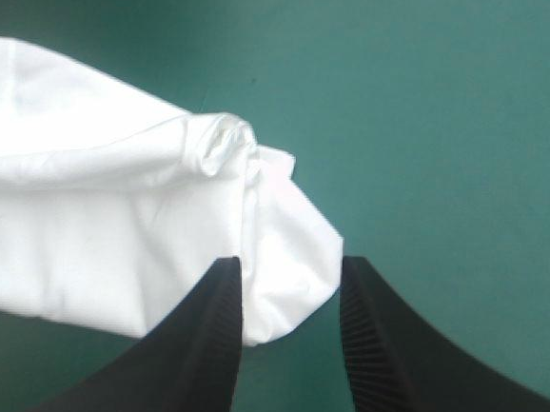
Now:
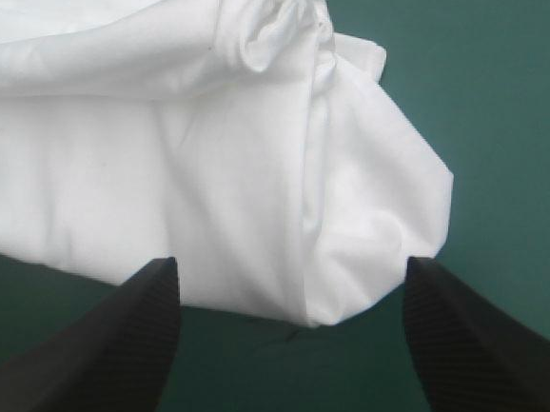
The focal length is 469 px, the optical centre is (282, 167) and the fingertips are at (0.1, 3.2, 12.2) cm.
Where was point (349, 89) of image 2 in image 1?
[270, 183]
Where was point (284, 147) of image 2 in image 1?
[227, 222]
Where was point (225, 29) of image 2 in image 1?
[189, 150]
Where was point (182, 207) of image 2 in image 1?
[153, 267]
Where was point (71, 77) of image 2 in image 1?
[74, 175]
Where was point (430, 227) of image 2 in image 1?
[329, 274]
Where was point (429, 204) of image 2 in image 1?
[328, 258]
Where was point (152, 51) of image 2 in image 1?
[138, 160]
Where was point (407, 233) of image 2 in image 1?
[314, 279]
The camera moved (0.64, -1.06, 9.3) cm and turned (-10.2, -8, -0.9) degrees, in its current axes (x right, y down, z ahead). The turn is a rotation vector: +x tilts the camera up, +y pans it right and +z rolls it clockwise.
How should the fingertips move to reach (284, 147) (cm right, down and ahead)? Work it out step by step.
Same point in image 1: (227, 222)
Lens distortion: small
With the camera's turn undone = (227, 222) rotated by (10.2, 8, 0.9) degrees = (293, 138)
Parallax in x = 293 - 284 = 9 px, too small to triangulate
Depth by eye ≈ 18.3 cm
Right of the camera = (x - centre x) * depth / focal length = (284 - 282) * 18.3 / 469 = 0.1 cm
Down from the camera = (y - centre y) * depth / focal length = (147 - 167) * 18.3 / 469 = -0.8 cm
Offset = (right, down, depth) - fingertips = (0.1, -0.8, 18.3) - (0.1, 3.2, 12.2) = (0.0, -4.0, 6.1) cm
Between the fingers? no
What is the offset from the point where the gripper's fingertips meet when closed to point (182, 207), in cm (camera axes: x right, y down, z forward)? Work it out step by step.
Same point in image 1: (153, 267)
Lens distortion: small
With the camera's turn undone = (153, 267) rotated by (10.2, 8, 0.9) degrees = (223, 179)
Parallax in x = 223 - 182 = 41 px
Pixels from centre = 223 - 282 = -59 px
Depth = (focal length * move right - pixels from centre * move ahead) / parallax = (469 * 0.64 - (-59) * 9.3) / 41 = (300.16 - (-548.7)) / 41 = 848.86 / 41 = 20.7 cm
Right of the camera = (x - centre x) * depth / focal length = (182 - 282) * 20.7 / 469 = -4.4 cm
Down from the camera = (y - centre y) * depth / focal length = (207 - 167) * 20.7 / 469 = 1.8 cm
Offset = (right, down, depth) - fingertips = (-4.4, 1.8, 20.7) - (0.1, 3.2, 12.2) = (-4.5, -1.4, 8.5) cm
Between the fingers? no
